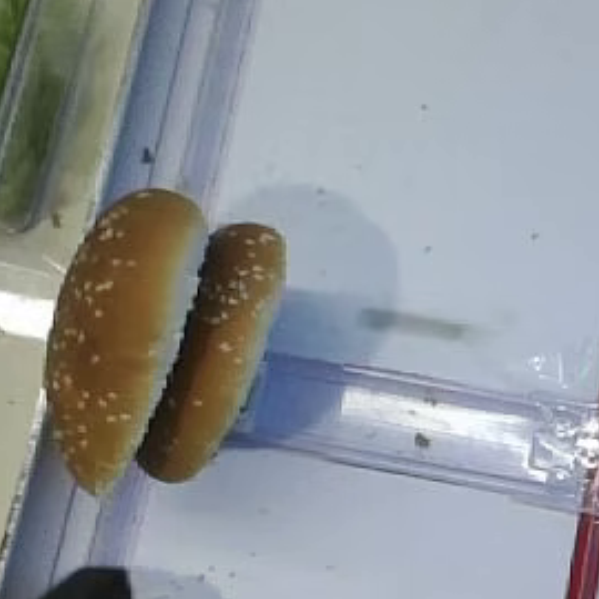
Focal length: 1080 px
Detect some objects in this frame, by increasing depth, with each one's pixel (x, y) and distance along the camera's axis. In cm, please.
round bread bun: [127, 293], 28.4 cm
round bread bun: [231, 316], 30.4 cm

